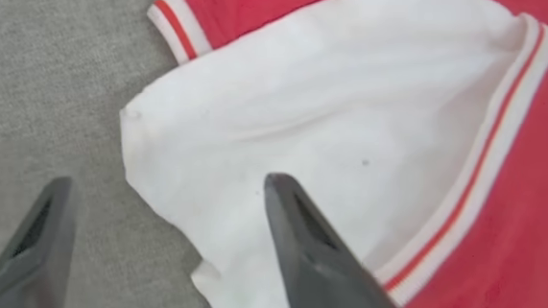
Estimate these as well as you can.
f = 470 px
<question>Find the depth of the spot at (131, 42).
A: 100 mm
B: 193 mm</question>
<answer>B</answer>
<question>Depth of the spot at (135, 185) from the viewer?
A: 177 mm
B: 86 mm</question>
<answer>A</answer>
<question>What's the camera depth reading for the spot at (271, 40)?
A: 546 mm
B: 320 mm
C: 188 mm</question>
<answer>C</answer>
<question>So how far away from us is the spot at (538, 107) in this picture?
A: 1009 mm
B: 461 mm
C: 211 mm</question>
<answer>C</answer>
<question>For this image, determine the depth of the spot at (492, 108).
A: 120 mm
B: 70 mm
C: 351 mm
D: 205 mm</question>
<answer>D</answer>
